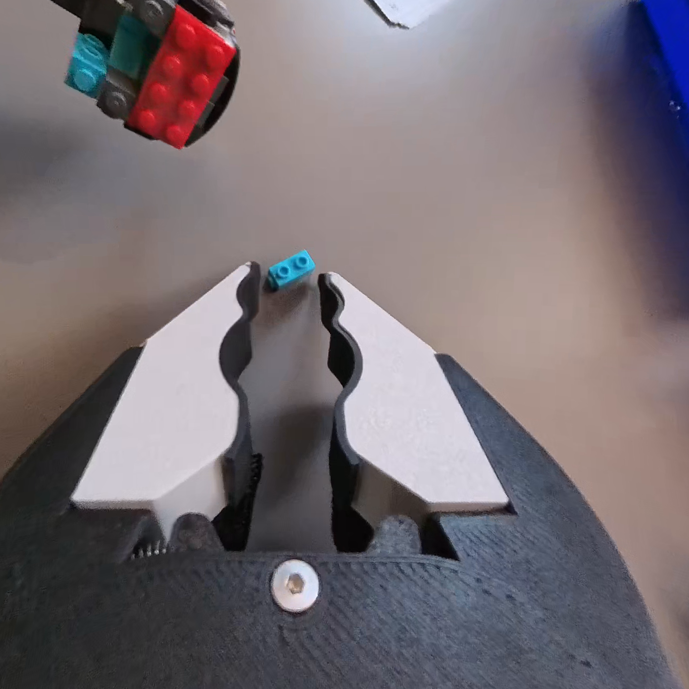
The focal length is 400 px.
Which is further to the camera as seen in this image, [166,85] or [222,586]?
[166,85]

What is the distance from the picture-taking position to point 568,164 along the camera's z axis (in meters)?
0.199

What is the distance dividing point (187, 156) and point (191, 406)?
11.7cm

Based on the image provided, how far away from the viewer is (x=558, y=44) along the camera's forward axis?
0.693 feet

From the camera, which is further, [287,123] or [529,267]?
[529,267]

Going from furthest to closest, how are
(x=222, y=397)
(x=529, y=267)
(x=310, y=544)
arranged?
(x=529, y=267), (x=310, y=544), (x=222, y=397)

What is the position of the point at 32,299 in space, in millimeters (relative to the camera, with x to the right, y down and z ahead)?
(-108, -15, 126)

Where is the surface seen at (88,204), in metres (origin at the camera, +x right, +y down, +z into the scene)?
(-0.096, -0.052, 0.135)

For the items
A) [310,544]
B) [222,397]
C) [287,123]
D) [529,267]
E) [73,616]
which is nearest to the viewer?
[73,616]

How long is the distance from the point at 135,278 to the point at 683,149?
0.273 metres

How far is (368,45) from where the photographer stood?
18.0 centimetres

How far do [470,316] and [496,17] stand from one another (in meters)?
0.162

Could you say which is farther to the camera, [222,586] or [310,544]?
[310,544]

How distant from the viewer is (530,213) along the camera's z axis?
0.189 m

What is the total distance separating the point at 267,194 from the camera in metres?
0.156

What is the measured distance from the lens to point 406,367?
0.095 meters

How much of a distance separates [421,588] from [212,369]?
5.6 centimetres

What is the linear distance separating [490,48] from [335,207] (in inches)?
4.90

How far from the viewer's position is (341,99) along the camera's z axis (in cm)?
17.2

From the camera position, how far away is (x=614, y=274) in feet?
0.641

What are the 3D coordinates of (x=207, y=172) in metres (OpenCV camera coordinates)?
(-0.055, -0.069, 0.150)

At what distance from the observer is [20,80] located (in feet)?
0.439

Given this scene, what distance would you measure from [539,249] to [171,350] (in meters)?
0.164
